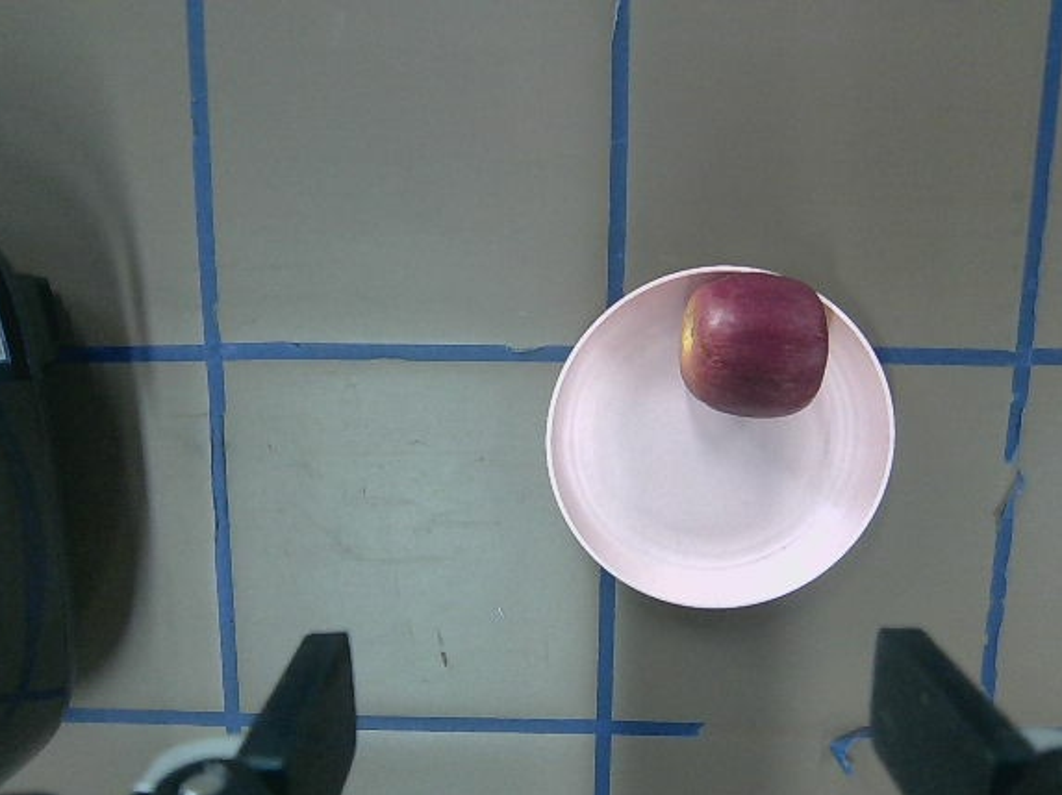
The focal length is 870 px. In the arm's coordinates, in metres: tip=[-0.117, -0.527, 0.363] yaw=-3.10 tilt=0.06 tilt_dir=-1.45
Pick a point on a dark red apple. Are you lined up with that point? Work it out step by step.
Dark red apple: at (753, 325)
Where the gripper would land: (586, 420)
Gap right in the image ~ 0.082 m
Gap up in the image ~ 0.055 m
Image right, in the arm's axes = (cos(yaw), sin(yaw)) = (cos(-3.10), sin(-3.10)) = (-0.999, -0.042)
Image up, in the arm's axes = (-sin(yaw), cos(yaw)) = (0.042, -0.999)
Move = gap right * image right + gap up * image up = 0.082 * (-0.999, -0.042) + 0.055 * (0.042, -0.999) = (-0.080, -0.058) m
New position = tip + move = (-0.117, -0.527) + (-0.080, -0.058) = (-0.197, -0.585) m
Length of the move = sqrt((-0.080)**2 + (-0.058)**2) = 0.099 m
Lined up (within 0.02 m)? 0.099 >= 0.02, so no
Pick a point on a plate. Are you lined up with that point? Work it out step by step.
Plate: at (708, 508)
Where the gripper would land: (586, 420)
Gap right in the image ~ 0.073 m
Gap up in the image ~ -0.056 m
Image right, in the arm's axes = (cos(yaw), sin(yaw)) = (cos(-3.10), sin(-3.10)) = (-0.999, -0.042)
Image up, in the arm's axes = (-sin(yaw), cos(yaw)) = (0.042, -0.999)
Move = gap right * image right + gap up * image up = 0.073 * (-0.999, -0.042) + (-0.056) * (0.042, -0.999) = (-0.075, 0.053) m
New position = tip + move = (-0.117, -0.527) + (-0.075, 0.053) = (-0.192, -0.474) m
Length of the move = sqrt((-0.075)**2 + 0.053**2) = 0.092 m
Lined up (within 0.02 m)? 0.092 >= 0.02, so no
